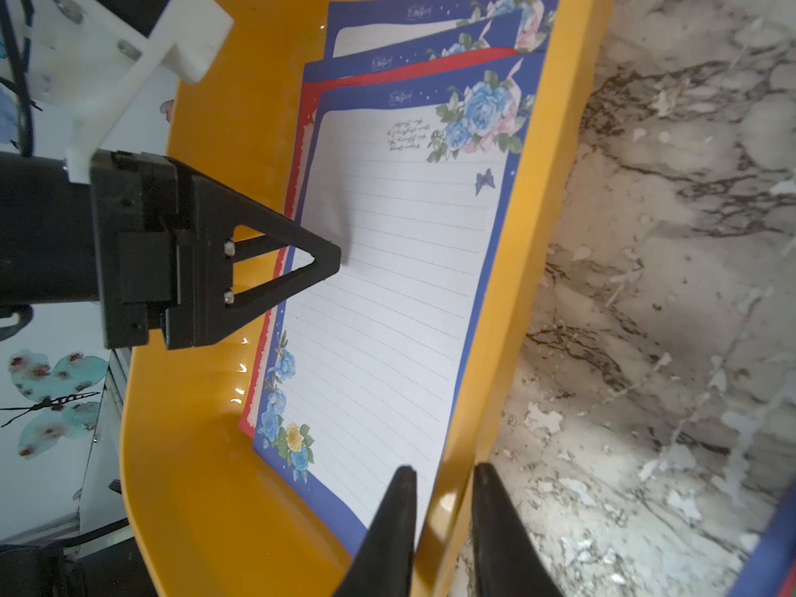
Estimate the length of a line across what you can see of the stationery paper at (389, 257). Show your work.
True size ≈ 24.6 cm
Endpoints: (327, 525), (433, 74)
Size in pixels = √((433 - 327)² + (525 - 74)²) = 463 px
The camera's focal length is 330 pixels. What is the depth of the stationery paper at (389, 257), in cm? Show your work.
Distance from the camera = focal length · true size / size in pixels = 330 · 24.6 / 463 = 17.5 cm
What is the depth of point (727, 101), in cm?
11.8
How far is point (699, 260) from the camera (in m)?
0.120
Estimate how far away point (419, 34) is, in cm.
17.4
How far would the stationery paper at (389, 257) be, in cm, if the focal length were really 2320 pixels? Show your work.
Distance from the camera = focal length · true size / size in pixels = 2320 · 24.6 / 463 = 123.3 cm
